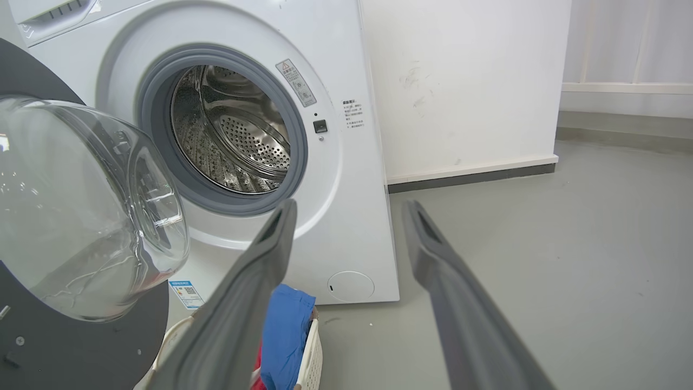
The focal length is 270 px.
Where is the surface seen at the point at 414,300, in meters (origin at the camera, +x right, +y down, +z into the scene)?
(0.185, 0.282, 0.692)

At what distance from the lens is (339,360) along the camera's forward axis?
595mm

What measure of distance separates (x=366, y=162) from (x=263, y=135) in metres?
0.529

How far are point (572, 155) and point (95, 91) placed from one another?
5.287ft

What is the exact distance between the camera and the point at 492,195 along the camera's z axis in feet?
3.323

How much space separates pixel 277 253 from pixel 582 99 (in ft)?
5.919

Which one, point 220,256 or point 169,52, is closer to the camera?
point 169,52

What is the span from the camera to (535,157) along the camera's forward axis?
104.2 centimetres

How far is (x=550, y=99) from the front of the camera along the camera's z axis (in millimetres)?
939

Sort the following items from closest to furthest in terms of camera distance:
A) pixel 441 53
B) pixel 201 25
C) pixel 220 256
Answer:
pixel 201 25, pixel 220 256, pixel 441 53

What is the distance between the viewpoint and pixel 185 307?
81.2 cm

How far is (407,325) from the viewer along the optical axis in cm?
63.6

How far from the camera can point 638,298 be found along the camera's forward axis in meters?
0.559

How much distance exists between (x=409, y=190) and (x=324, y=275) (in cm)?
66.7

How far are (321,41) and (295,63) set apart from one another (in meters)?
0.060

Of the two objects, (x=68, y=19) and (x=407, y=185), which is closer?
(x=68, y=19)

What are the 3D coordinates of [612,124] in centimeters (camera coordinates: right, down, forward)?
(125.0, -31.3, 118.3)

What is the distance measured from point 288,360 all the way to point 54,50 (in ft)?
2.256

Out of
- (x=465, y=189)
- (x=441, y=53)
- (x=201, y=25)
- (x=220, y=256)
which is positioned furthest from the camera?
(x=465, y=189)

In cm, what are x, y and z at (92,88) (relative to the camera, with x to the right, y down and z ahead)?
(-46.4, -19.2, 47.7)

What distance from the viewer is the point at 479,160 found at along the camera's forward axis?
107.2 centimetres

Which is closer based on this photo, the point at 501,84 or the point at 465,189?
the point at 501,84

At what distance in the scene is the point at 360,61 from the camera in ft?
1.336
